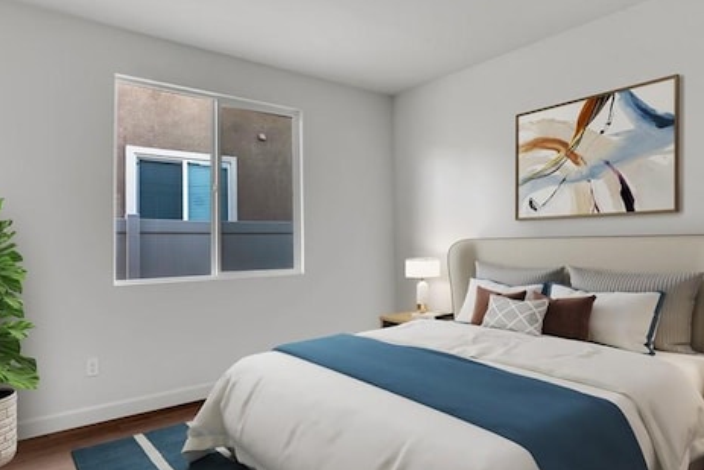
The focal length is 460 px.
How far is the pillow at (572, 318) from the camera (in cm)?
263.5
